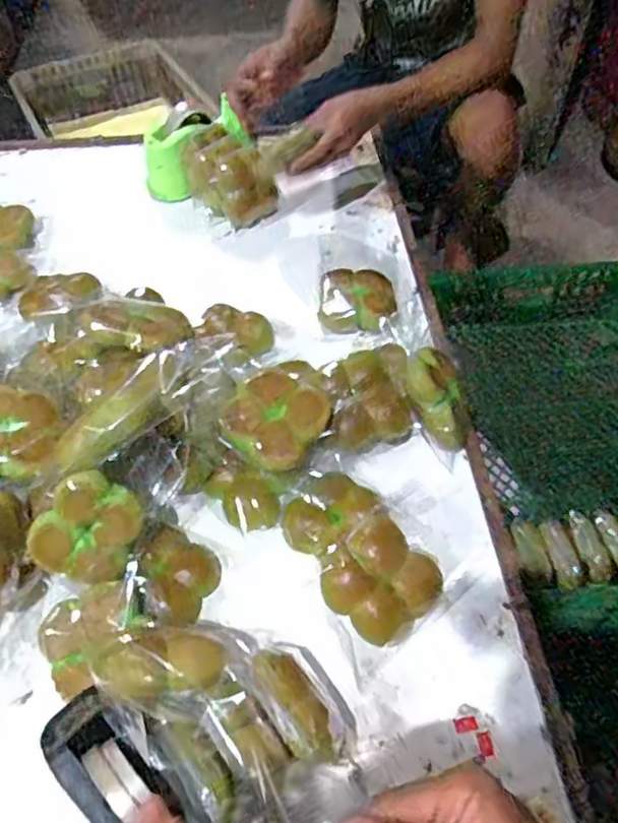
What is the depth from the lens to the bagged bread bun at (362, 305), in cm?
91.4
